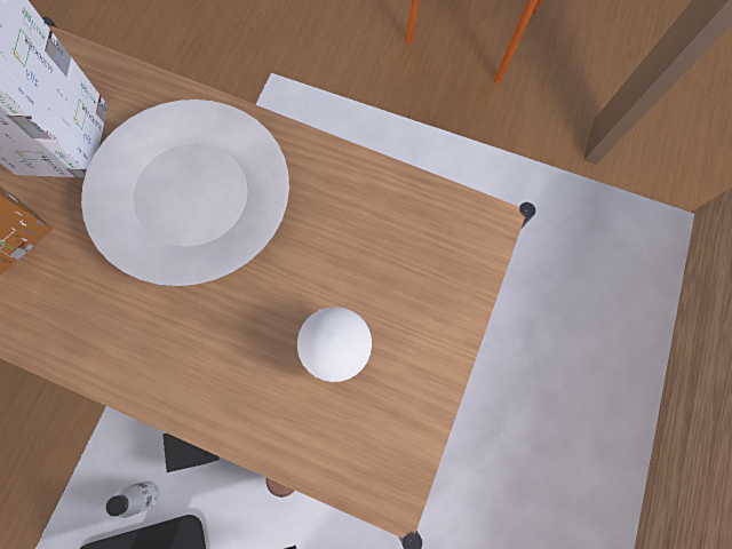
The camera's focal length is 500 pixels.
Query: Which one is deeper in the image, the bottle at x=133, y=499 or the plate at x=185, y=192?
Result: bottle
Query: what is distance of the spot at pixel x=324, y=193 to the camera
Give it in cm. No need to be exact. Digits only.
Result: 45
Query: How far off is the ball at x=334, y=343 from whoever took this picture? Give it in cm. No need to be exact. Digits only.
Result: 35
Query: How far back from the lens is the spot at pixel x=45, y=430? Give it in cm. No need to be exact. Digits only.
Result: 151
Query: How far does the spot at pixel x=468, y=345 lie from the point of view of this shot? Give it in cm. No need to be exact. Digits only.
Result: 41
